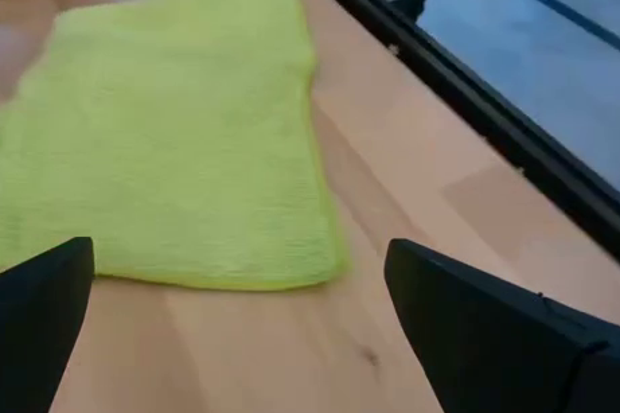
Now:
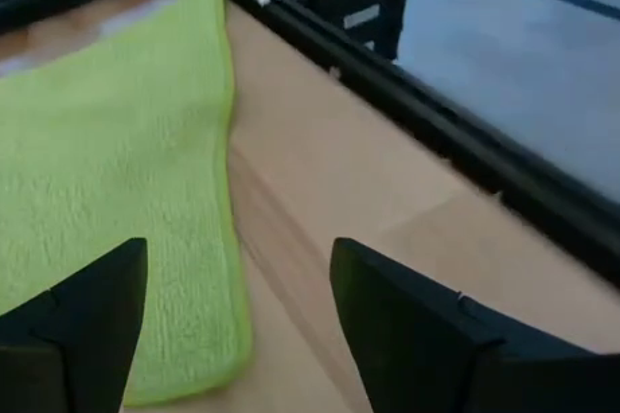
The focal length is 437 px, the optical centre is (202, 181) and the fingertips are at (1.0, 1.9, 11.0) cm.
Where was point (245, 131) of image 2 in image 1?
[322, 89]
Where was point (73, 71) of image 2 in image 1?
[164, 10]
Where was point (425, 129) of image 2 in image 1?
[470, 111]
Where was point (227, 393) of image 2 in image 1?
[326, 290]
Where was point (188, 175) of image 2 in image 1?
[283, 121]
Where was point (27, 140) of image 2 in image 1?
[141, 71]
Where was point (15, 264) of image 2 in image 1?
[152, 176]
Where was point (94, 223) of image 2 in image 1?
[212, 150]
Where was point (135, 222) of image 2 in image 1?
[244, 154]
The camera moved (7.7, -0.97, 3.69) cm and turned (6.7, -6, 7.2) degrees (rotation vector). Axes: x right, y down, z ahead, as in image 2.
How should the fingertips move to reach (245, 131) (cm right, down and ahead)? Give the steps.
In image 1: (322, 89)
Lens distortion: small
Without the rotation = (322, 89) rotated by (-6.7, 6, -7.2) degrees = (360, 122)
Parallax in x = 360 - 245 = 115 px
Pixels from centre = 360 - 202 = 158 px
Depth = (focal length * move right - pixels from centre * move ahead) / parallax = (437 * 7.7 - 158 * 3.69) / 115 = (3364.9 - 583.02) / 115 = 2781.88 / 115 = 24.2 cm
Right of the camera = (x - centre x) * depth / focal length = (245 - 202) * 24.2 / 437 = 2.4 cm
Down from the camera = (y - centre y) * depth / focal length = (131 - 181) * 24.2 / 437 = -2.8 cm
Offset = (right, down, depth) - fingertips = (2.4, -2.8, 24.2) - (1.0, 1.9, 11.0) = (1.4, -4.7, 13.2) cm
Would the fingertips close on that exact spot? no
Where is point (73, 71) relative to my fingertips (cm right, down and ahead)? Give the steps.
In image 1: (164, 10)
Lens distortion: small
Without the rotation = (164, 10) rotated by (-6.7, 6, -7.2) degrees = (193, 70)
Parallax in x = 193 - 73 = 120 px
Pixels from centre = 193 - 202 = -9 px
Depth = (focal length * move right - pixels from centre * move ahead) / parallax = (437 * 7.7 - (-9) * 3.69) / 120 = (3364.9 - (-33.21)) / 120 = 3398.11 / 120 = 28.3 cm
Right of the camera = (x - centre x) * depth / focal length = (73 - 202) * 28.3 / 437 = -8.4 cm
Down from the camera = (y - centre y) * depth / focal length = (71 - 181) * 28.3 / 437 = -7.1 cm
Offset = (right, down, depth) - fingertips = (-8.4, -7.1, 28.3) - (1.0, 1.9, 11.0) = (-9.4, -9.0, 17.3) cm
Would the fingertips close on that exact spot? no
